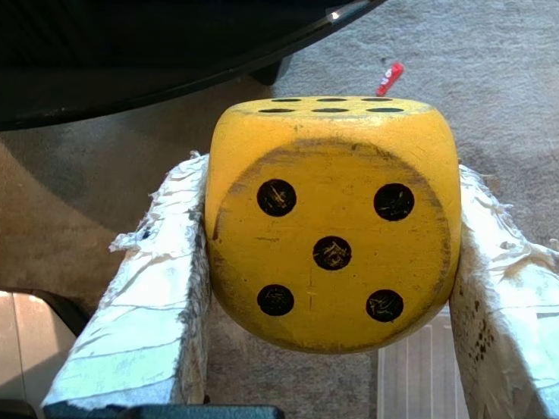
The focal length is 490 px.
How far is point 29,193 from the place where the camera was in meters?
0.720

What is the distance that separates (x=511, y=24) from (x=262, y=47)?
0.679 metres

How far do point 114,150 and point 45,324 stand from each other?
14.33 inches

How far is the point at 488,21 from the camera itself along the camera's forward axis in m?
0.804

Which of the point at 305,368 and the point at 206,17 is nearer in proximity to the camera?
the point at 206,17

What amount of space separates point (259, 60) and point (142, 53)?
2.74 inches

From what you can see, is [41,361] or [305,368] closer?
[41,361]

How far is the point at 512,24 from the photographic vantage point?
80.4cm

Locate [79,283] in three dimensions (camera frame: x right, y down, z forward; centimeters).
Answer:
(-28.4, 10.5, 69.1)

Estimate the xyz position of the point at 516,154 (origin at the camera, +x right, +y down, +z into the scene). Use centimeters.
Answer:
(36.5, -8.5, 74.8)

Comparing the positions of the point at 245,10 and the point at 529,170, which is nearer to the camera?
the point at 245,10

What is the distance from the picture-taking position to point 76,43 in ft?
0.957

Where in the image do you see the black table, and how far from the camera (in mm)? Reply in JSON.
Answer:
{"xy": [24, 25], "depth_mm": 294}

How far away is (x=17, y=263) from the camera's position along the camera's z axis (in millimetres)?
696

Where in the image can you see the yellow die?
(331, 223)

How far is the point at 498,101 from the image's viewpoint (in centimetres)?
76.9

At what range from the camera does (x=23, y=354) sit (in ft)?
1.403

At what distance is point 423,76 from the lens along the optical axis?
0.777 meters

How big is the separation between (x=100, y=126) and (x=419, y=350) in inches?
22.56
